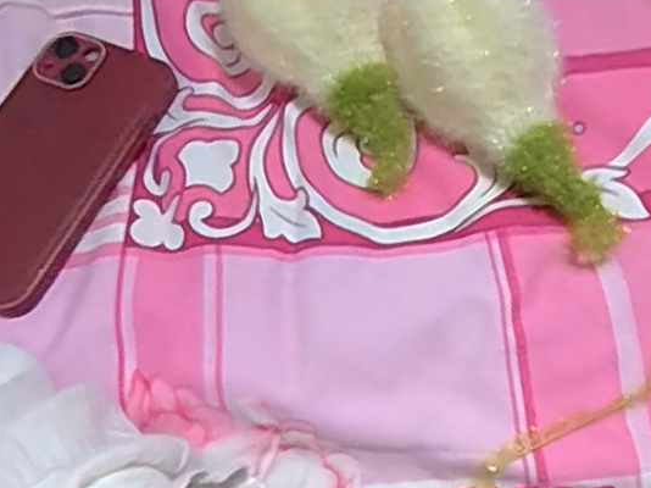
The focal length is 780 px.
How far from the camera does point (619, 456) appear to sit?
12.49 inches

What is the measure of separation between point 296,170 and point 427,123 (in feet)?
0.21

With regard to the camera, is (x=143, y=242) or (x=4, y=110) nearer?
(x=143, y=242)

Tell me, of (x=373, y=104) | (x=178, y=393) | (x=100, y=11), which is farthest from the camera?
(x=100, y=11)

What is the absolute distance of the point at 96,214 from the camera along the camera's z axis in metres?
0.37

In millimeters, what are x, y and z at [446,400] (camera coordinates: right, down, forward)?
(52, 67, 326)

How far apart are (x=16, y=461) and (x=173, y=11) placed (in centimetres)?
25.6

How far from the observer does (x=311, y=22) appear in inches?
14.73

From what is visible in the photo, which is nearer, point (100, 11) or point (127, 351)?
point (127, 351)

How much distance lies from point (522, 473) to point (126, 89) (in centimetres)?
25.9

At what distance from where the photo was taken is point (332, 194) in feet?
1.22

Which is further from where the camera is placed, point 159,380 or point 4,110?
point 4,110

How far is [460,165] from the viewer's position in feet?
1.23

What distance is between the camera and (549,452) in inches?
12.69

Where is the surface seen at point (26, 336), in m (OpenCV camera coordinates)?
(-0.130, 0.041, 0.346)

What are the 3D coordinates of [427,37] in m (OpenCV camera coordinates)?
(0.045, -0.090, 0.354)

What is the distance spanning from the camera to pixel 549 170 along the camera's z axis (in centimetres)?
35.0

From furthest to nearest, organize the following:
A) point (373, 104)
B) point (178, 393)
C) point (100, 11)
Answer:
point (100, 11)
point (373, 104)
point (178, 393)

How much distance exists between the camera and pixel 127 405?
33.2 cm

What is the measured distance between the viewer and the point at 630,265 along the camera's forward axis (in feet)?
1.10

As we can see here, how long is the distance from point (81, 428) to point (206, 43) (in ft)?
0.70

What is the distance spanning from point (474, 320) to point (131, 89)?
7.88 inches

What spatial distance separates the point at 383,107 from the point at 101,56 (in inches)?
5.68
